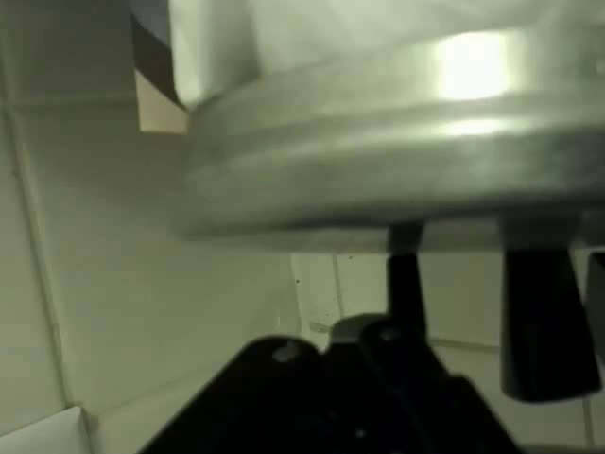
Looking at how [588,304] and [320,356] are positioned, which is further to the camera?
[588,304]

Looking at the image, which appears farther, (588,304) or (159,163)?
(159,163)

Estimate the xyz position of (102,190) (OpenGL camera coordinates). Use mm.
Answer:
(-72, 13, -261)

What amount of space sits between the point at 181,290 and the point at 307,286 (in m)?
0.064

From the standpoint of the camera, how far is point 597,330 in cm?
15.4

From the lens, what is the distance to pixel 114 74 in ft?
0.869

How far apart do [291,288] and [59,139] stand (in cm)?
12.4

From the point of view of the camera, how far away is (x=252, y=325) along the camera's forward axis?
0.309 m

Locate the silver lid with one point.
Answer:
(577,119)

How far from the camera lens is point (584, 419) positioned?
0.782 ft

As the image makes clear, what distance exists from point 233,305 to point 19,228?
3.67 inches

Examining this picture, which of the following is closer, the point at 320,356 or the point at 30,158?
the point at 320,356

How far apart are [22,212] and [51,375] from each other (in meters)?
0.056

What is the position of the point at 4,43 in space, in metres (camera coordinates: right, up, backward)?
(-0.096, 0.060, -0.238)

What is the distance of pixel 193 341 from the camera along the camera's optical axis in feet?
0.944

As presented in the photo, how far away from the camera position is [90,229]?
0.849 feet

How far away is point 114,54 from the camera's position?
10.43 inches

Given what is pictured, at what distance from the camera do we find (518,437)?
0.851 feet
